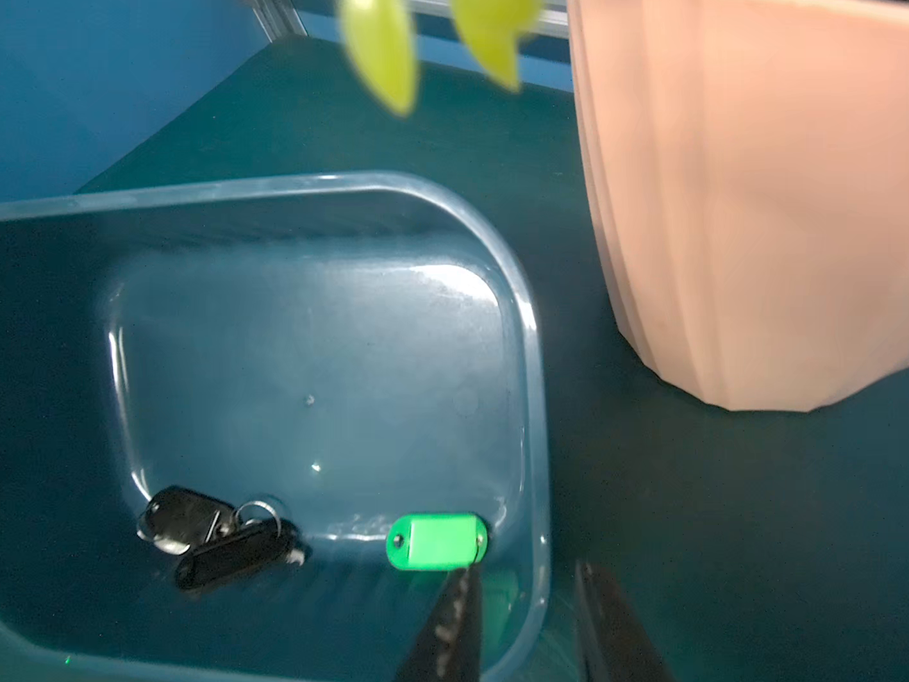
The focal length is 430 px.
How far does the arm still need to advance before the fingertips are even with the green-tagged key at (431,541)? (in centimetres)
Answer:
Around 7.8 cm forward.
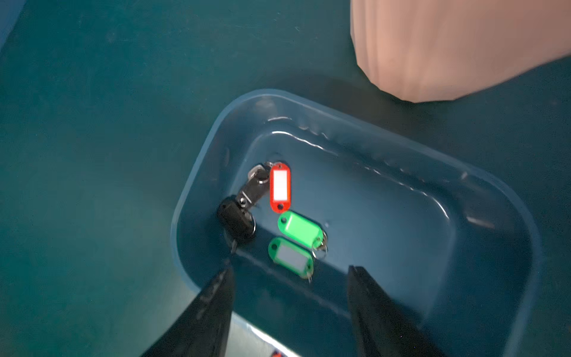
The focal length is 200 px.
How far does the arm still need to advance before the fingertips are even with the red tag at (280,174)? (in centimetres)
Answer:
Around 12.7 cm forward.
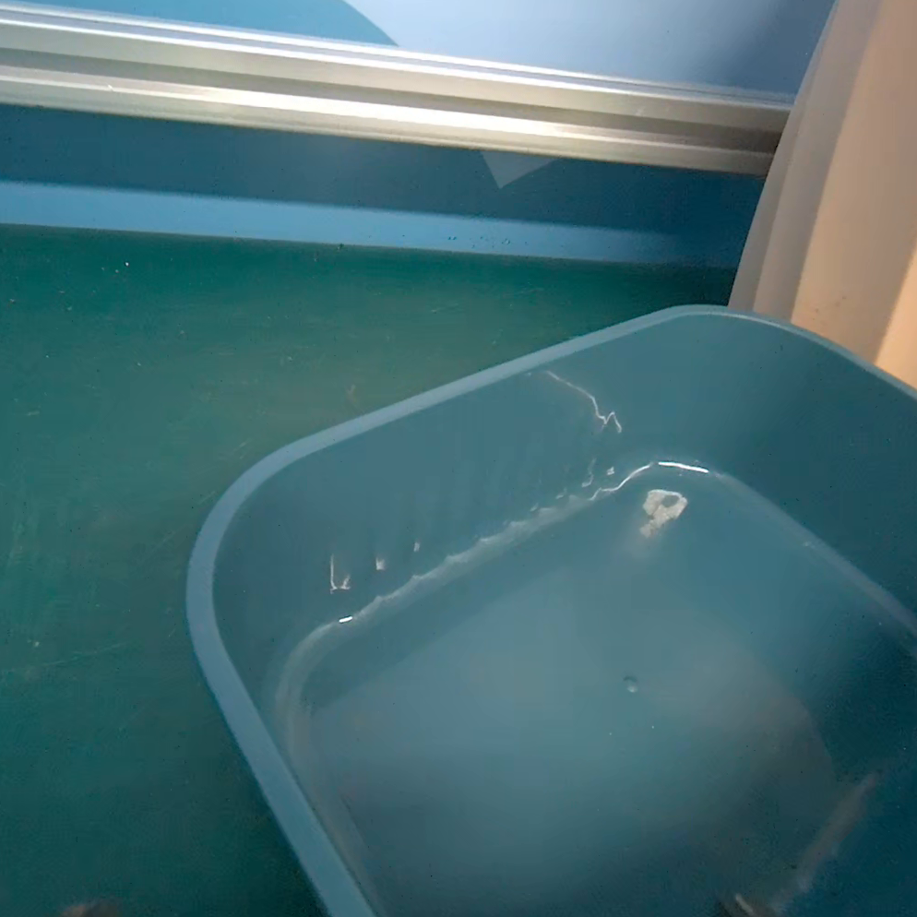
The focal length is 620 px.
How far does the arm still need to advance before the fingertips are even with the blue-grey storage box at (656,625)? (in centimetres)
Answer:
Around 11.1 cm forward.
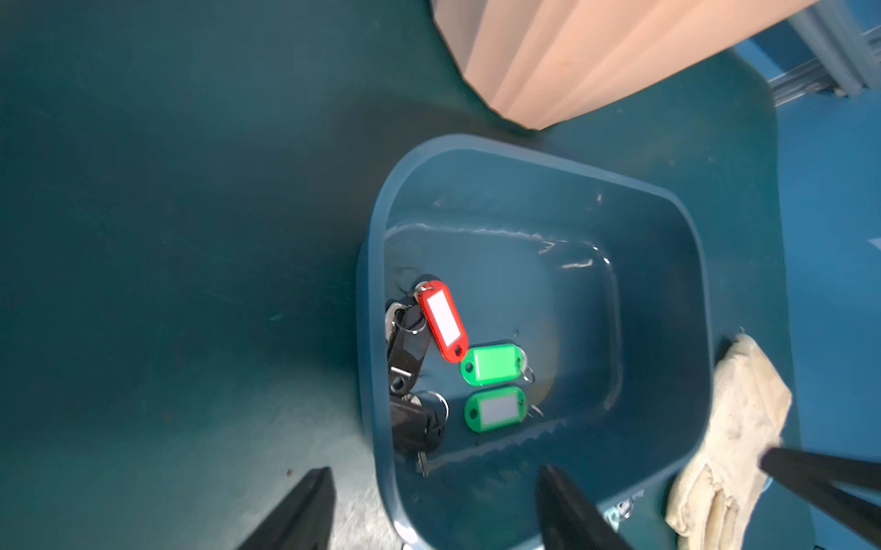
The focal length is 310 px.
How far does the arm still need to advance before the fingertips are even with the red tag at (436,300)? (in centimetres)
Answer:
Around 8.7 cm forward.
